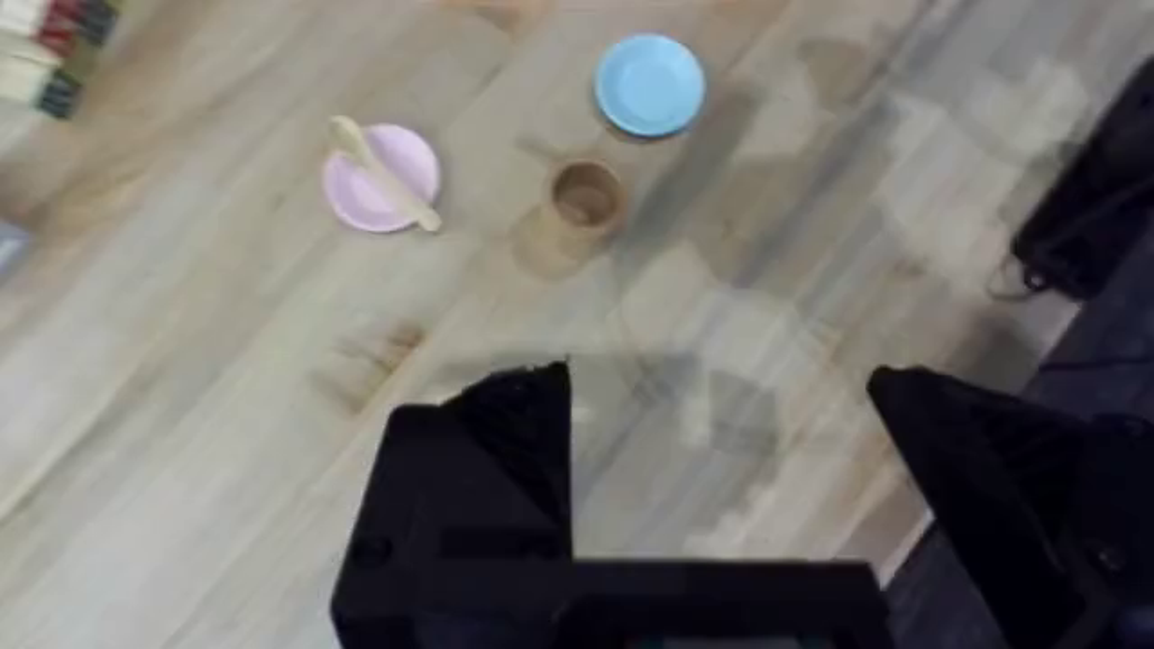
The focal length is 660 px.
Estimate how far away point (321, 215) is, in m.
0.468
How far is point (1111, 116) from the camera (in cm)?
49.4
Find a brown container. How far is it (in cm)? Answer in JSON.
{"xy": [577, 204], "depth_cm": 45.5}
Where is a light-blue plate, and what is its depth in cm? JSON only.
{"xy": [650, 85], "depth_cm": 48.6}
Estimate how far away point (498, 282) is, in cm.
46.6
